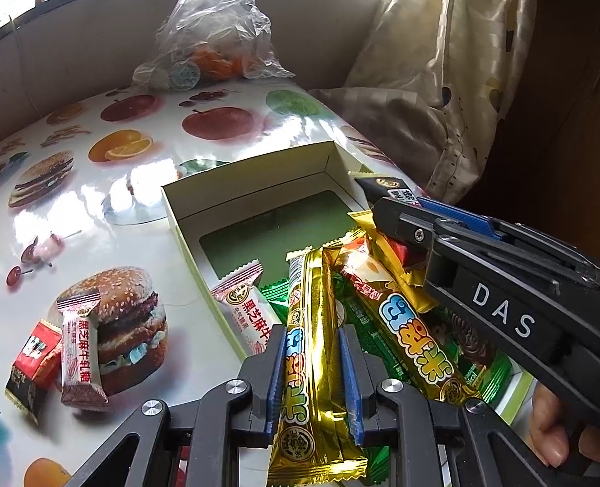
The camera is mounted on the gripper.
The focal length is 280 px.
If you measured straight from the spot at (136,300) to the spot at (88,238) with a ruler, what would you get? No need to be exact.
Approximately 76 mm.
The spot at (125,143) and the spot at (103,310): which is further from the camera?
The farther one is the spot at (125,143).
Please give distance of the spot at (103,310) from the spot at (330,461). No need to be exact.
Estimated: 155 mm.
